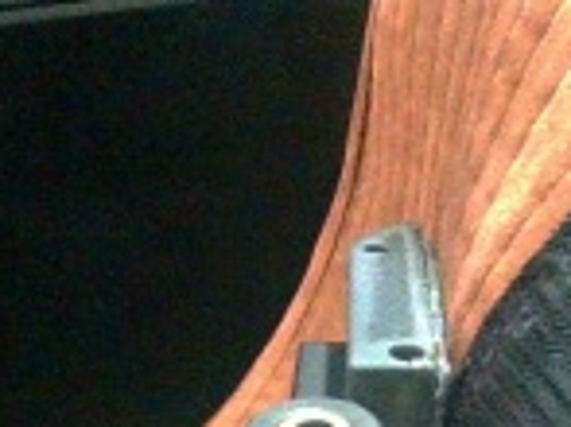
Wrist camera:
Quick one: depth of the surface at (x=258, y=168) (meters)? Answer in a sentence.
It's roughly 1.28m from the lens.
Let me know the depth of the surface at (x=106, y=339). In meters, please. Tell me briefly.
1.38m, roughly.
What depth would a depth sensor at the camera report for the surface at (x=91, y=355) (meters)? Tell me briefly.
Close to 1.38m.
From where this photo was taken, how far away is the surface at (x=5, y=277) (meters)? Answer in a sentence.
I'd estimate 1.34m.
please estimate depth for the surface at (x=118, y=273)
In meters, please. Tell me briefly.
1.34m from the camera.
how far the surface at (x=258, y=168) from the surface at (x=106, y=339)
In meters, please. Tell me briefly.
Straight line: 0.38m.
